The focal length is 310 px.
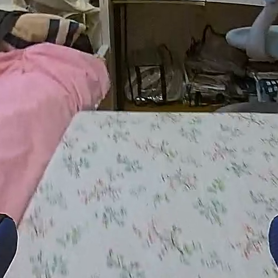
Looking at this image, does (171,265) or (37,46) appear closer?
(171,265)

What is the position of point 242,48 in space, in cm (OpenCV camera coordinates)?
(31.3, -27.4, 89.1)

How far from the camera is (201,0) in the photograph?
50.70 inches

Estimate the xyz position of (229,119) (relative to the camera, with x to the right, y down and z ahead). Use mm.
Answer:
(183, -39, 618)

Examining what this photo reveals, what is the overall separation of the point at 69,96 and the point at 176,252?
1.525ft

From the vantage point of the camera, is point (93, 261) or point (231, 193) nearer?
point (93, 261)

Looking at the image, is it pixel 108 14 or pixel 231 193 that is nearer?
pixel 231 193

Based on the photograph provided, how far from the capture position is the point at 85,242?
1.132 ft

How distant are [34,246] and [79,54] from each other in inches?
24.45

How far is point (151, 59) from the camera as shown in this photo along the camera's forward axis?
178.9cm

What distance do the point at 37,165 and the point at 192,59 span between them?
147.8cm

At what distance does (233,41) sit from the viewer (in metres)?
0.925

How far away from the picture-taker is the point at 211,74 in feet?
5.661

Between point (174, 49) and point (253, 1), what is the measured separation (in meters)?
0.688

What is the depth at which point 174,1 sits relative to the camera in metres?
1.295

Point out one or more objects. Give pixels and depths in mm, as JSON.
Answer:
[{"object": "table", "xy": [195, 206], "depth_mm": 405}]

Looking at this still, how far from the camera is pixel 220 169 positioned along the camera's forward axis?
47.7 centimetres

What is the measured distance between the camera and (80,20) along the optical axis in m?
1.145
